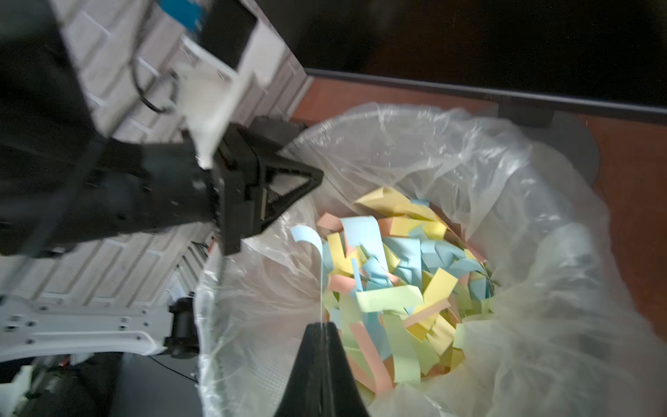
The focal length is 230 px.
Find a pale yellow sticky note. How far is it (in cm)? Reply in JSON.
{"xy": [397, 297], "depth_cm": 22.9}
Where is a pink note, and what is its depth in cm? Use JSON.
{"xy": [380, 374], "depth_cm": 20.6}
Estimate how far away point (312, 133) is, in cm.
20.2
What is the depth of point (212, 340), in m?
0.17
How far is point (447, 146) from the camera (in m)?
0.14
